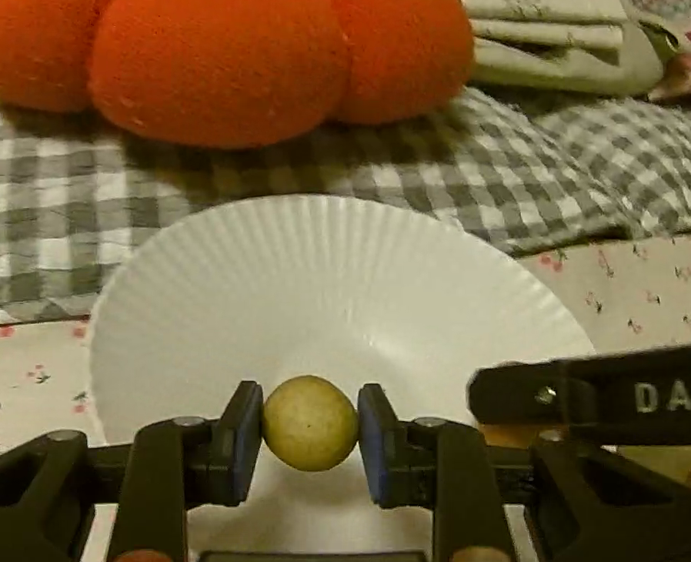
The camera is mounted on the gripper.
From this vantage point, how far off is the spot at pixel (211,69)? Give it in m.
0.237 meters.
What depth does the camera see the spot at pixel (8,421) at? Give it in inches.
7.9 inches.
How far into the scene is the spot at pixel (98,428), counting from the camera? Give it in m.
0.161 meters.
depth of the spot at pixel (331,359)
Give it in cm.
25.5 centimeters.
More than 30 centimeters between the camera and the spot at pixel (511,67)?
Yes.
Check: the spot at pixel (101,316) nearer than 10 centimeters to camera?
No.
